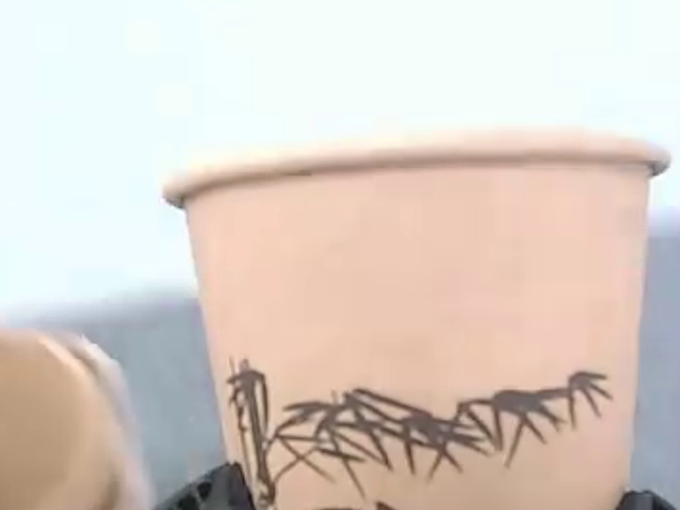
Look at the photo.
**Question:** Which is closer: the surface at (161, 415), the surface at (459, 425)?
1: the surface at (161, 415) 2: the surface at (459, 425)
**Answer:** 2

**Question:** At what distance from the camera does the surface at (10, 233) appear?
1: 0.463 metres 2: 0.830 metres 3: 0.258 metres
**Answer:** 1

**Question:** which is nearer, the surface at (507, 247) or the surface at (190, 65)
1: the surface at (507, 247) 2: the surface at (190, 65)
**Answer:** 1

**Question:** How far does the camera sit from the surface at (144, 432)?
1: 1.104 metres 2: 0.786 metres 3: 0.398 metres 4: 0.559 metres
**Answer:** 3

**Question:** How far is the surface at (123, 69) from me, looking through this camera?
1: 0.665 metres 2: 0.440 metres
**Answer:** 2

